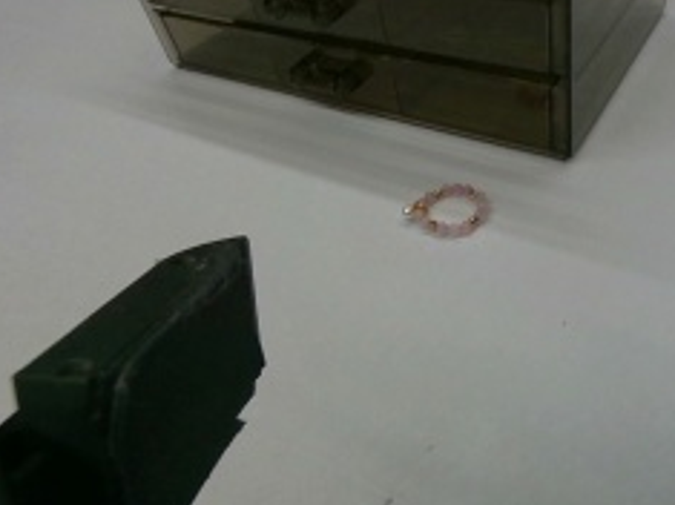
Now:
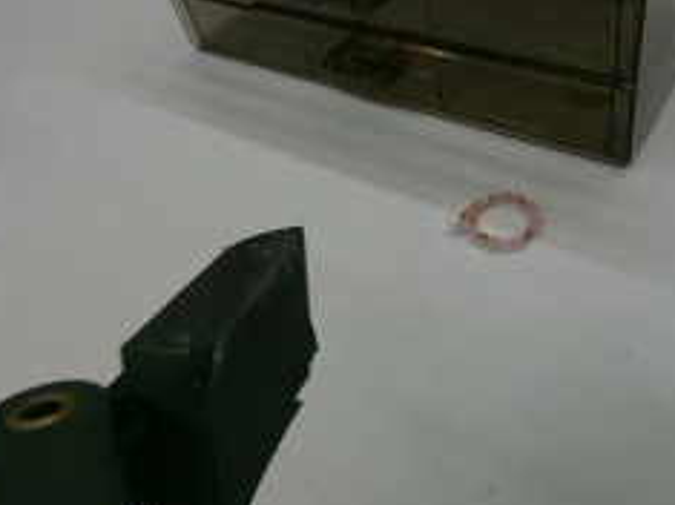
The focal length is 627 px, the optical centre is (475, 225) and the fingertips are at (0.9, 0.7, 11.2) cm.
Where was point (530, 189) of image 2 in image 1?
[479, 182]
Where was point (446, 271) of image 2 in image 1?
[398, 256]
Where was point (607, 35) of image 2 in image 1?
[542, 36]
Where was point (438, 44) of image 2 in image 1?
[393, 51]
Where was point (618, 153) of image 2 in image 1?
[562, 147]
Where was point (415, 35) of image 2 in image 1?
[372, 44]
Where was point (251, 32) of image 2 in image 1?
[225, 48]
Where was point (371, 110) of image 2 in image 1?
[337, 117]
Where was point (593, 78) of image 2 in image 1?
[533, 77]
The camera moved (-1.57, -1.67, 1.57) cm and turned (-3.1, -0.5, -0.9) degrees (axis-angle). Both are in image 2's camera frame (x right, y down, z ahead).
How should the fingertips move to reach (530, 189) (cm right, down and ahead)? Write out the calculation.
Match in image 1: (479, 182)
Lens distortion: small
Corrected for the turn = (479, 182) rotated by (3.1, 0.5, 0.9) degrees = (485, 148)
Parallax in x = 485 − 530 = -45 px
Pixels from centre = 485 − 475 = 10 px
Depth = (focal length × move right − pixels from centre × move ahead) / parallax = (627 × (-1.57) − 10 × 1.57) / (-45) = (-984.39 − 15.7) / (-45) = -1000.09 / (-45) = 22.2 cm
Right of the camera = (x − centre x) × depth / focal length = (530 − 475) × 22.2 / 627 = 1.9 cm
Down from the camera = (y − centre y) × depth / focal length = (189 − 225) × 22.2 / 627 = -1.3 cm
From the fingertips = (right, down, depth) − fingertips = (1.9, -1.3, 22.2) − (0.9, 0.7, 11.2) = (1.0, -2.0, 11.0) cm
Between the fingers? no
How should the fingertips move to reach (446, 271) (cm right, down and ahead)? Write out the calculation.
Match in image 1: (398, 256)
Lens distortion: small
Corrected for the turn = (398, 256) rotated by (3.1, 0.5, 0.9) degrees = (403, 221)
Parallax in y = 221 − 271 = -50 px
Pixels from centre = 221 − 225 = -4 px
Depth = (focal length × move down − pixels from centre × move ahead) / parallax = (627 × (-1.67) − (-4) × 1.57) / (-50) = (-1047.09 − (-6.28)) / (-50) = -1040.81 / (-50) = 20.8 cm
Right of the camera = (x − centre x) × depth / focal length = (446 − 475) × 20.8 / 627 = -1.0 cm
Down from the camera = (y − centre y) × depth / focal length = (271 − 225) × 20.8 / 627 = 1.5 cm
From the fingertips = (right, down, depth) − fingertips = (-1.0, 1.5, 20.8) − (0.9, 0.7, 11.2) = (-1.9, 0.8, 9.6) cm
Between the fingers? no
